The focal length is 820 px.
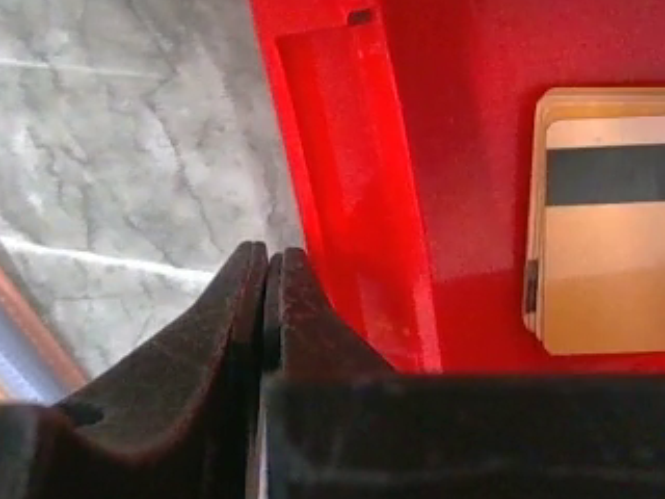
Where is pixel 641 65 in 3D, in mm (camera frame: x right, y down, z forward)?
(67, -40, 177)

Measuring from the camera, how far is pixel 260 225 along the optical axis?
0.184 m

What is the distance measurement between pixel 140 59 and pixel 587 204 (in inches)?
3.90

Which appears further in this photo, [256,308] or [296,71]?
[296,71]

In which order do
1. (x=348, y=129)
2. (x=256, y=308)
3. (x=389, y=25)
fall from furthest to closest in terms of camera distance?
(x=389, y=25)
(x=348, y=129)
(x=256, y=308)

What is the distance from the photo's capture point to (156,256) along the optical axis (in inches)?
7.23

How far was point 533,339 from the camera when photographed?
192 millimetres

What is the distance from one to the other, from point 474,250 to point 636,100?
1.85 inches

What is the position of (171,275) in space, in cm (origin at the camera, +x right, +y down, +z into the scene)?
(-3.6, 0.6, 18.5)

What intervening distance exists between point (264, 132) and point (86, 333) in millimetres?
62

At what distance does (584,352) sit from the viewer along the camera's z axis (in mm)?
186

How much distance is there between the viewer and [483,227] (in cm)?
18.5

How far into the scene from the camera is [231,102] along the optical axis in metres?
0.174

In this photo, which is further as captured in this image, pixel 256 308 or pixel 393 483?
pixel 256 308

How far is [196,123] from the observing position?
175mm

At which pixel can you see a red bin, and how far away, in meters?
(339,115), 0.136 meters

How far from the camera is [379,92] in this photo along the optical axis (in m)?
0.128

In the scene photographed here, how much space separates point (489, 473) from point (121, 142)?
0.154m
